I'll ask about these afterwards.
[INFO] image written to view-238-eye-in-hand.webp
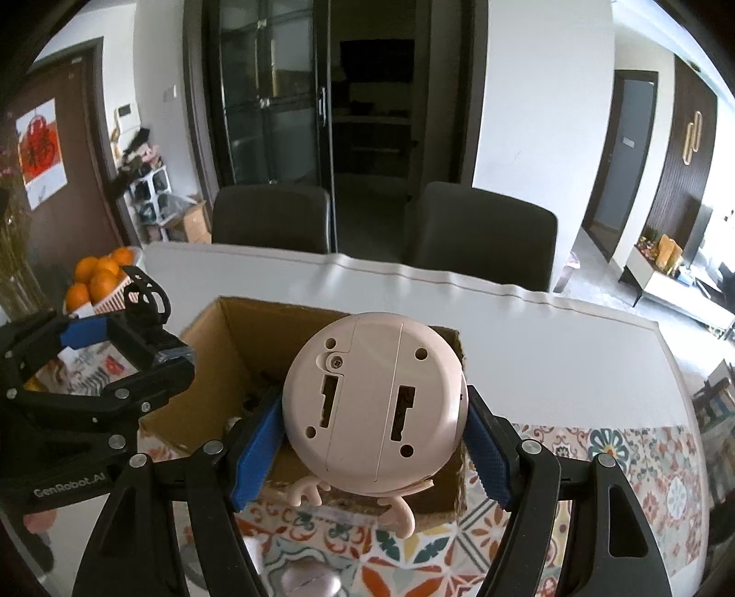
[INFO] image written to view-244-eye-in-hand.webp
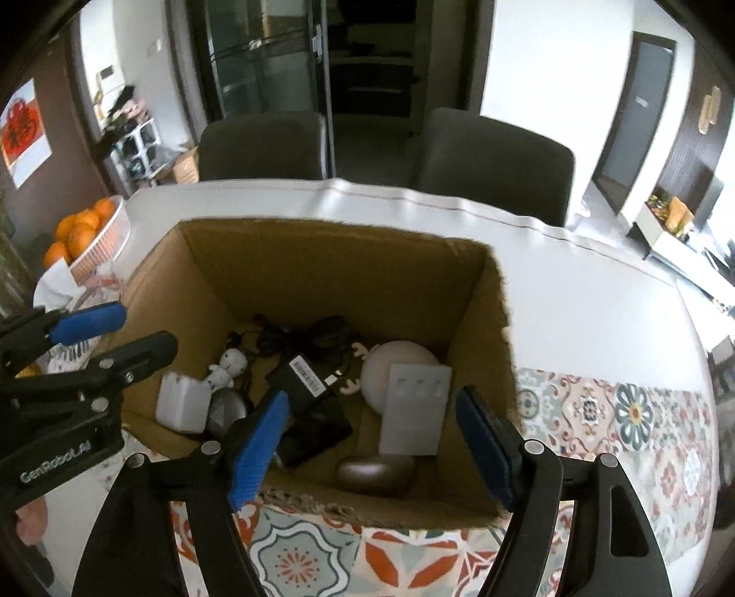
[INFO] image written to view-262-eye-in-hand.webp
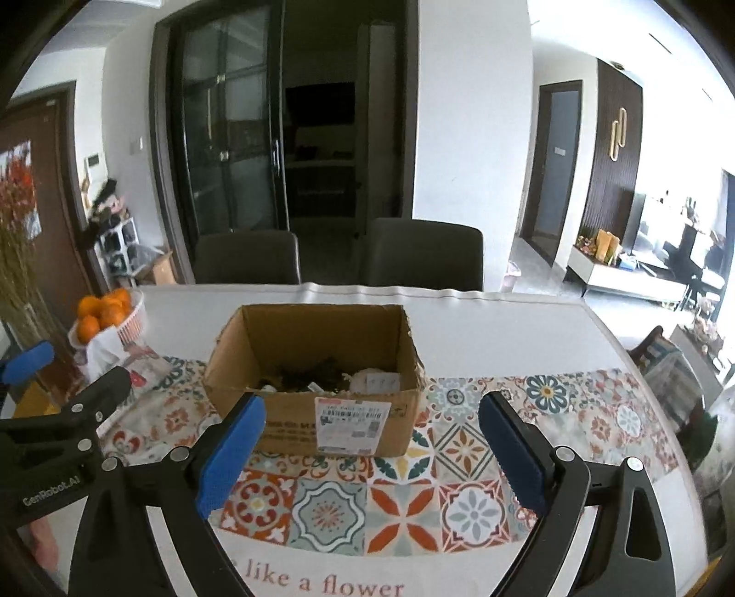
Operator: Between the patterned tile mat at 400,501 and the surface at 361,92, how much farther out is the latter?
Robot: Approx. 946 mm
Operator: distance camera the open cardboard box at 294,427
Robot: Approx. 308 mm
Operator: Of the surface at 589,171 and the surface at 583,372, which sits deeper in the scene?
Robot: The surface at 589,171
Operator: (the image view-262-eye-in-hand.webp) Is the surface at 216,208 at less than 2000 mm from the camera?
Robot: Yes
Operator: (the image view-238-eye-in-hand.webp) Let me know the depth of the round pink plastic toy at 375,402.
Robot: Approx. 92 mm
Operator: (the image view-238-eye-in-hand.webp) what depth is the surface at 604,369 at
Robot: Approx. 366 mm
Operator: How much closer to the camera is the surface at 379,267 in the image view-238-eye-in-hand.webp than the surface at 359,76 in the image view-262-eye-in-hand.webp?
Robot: 634 mm
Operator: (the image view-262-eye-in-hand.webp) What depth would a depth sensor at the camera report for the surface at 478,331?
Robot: Approx. 584 mm
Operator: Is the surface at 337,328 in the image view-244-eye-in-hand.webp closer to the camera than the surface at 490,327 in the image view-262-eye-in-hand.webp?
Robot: Yes
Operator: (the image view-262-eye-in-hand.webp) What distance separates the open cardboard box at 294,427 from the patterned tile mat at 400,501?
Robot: Approx. 165 mm
